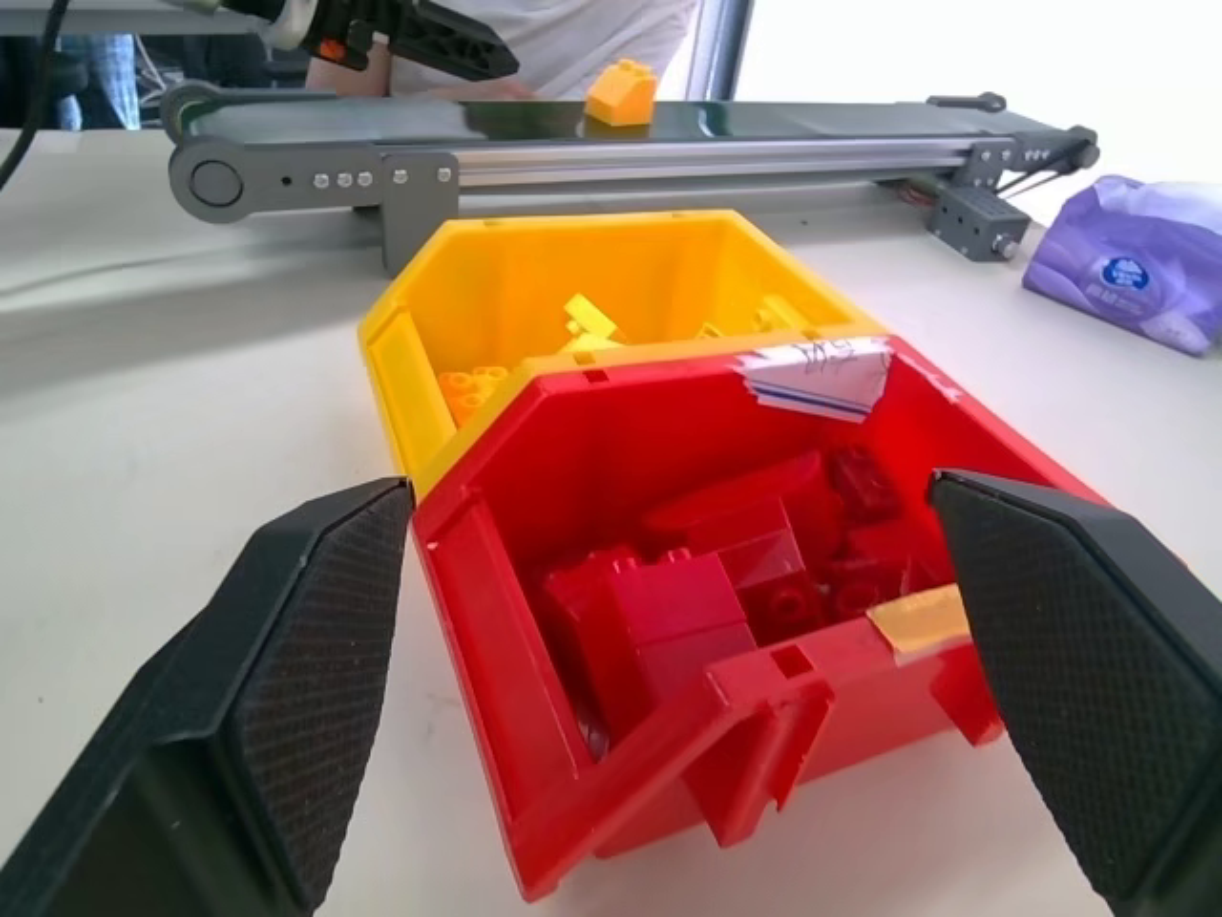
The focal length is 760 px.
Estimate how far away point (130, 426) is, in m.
0.291
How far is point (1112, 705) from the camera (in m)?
0.067
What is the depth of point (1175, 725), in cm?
6.0
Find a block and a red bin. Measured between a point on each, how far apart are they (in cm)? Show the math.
Block: at (623, 90), depth: about 47.4 cm
Red bin: at (631, 591), depth: about 17.1 cm
Gap in the image plane: about 26.3 cm
Depth gap = 47.4 - 17.1 = 30.3 cm
Straight-line distance = sqrt(gap in the image plane^2 + depth gap^2) = sqrt(26.3^2 + 30.3^2) = 40.1 cm
